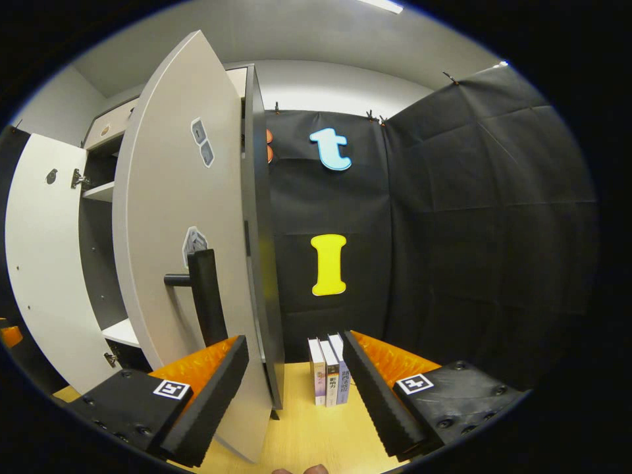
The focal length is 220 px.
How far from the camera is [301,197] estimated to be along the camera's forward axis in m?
0.961

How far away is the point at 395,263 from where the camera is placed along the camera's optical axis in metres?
1.078

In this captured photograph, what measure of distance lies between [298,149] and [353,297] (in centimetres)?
87.3

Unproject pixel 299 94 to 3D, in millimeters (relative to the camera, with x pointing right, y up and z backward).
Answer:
(-62, 1017, -1046)

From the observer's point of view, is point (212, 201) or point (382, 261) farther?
point (382, 261)

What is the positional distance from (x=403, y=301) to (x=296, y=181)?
0.879 meters

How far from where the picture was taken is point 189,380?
0.068 meters

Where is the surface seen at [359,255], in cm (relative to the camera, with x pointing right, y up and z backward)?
(21.8, -10.4, -102.5)

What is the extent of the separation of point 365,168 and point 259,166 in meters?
0.819

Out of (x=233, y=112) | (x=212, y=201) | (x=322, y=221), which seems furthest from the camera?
(x=322, y=221)

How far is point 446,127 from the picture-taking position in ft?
2.357

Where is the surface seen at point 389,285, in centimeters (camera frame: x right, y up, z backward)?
(40.7, -29.4, -108.1)

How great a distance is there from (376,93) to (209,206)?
170.7 cm

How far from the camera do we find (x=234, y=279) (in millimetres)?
265

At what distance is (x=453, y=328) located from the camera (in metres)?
0.710

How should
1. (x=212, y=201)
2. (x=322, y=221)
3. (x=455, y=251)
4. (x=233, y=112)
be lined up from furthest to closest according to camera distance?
(x=322, y=221)
(x=455, y=251)
(x=233, y=112)
(x=212, y=201)

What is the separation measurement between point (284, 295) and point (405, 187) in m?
0.874

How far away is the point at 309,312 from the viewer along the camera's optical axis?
0.952 metres

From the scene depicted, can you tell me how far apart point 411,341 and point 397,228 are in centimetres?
68.8

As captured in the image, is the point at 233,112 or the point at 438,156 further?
the point at 438,156

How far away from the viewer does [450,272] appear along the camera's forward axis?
77.8 cm

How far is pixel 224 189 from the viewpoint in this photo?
0.255 metres

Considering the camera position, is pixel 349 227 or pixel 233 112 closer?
pixel 233 112
